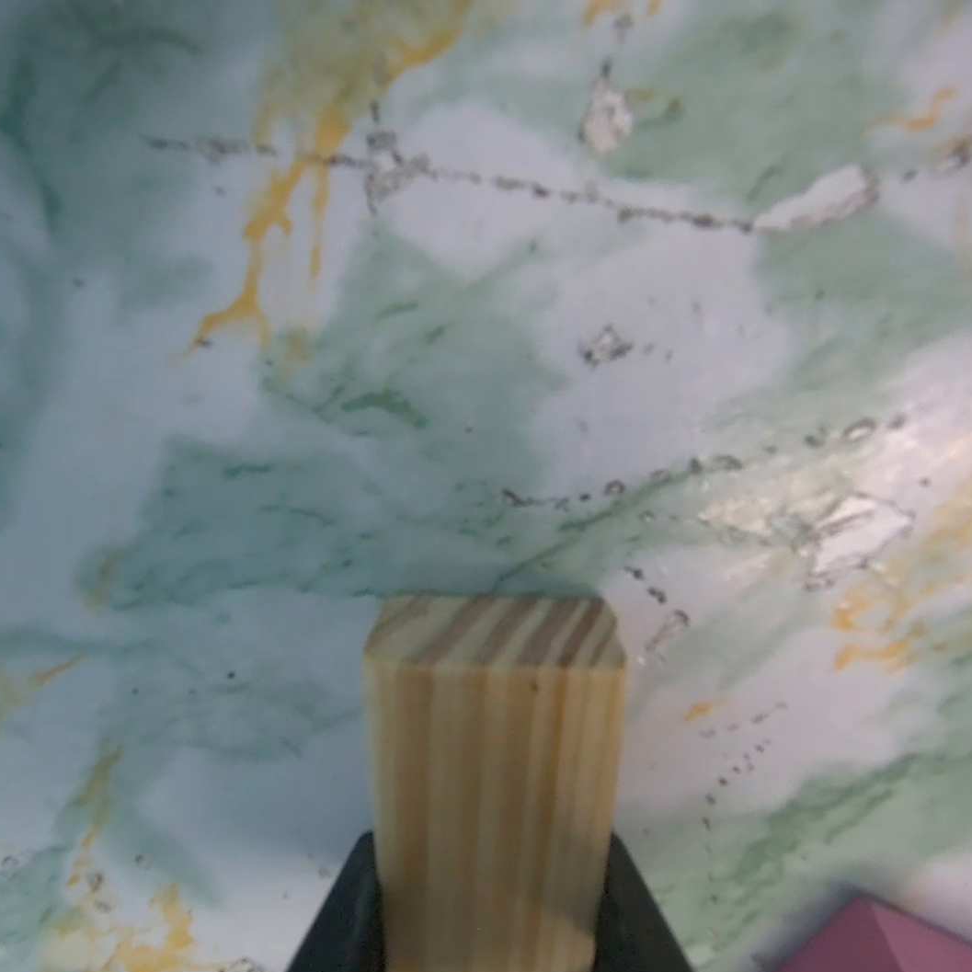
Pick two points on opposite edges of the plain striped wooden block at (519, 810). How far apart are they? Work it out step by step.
Actual size ~ 2.8 cm
Edge pixels: (375, 807), (612, 813)
Size in the image = sqrt((612 - 375)**2 + (813 - 807)**2) = 237 px
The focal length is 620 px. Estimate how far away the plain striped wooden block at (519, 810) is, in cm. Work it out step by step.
Depth = focal length * actual size / size in the image = 620 * 2.8 / 237 = 7.3 cm
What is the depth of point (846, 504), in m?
0.072
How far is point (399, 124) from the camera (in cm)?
6.0
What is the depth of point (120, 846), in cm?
10.2
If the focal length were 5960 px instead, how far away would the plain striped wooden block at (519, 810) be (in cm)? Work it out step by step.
Depth = focal length * actual size / size in the image = 5960 * 2.8 / 237 = 70.4 cm
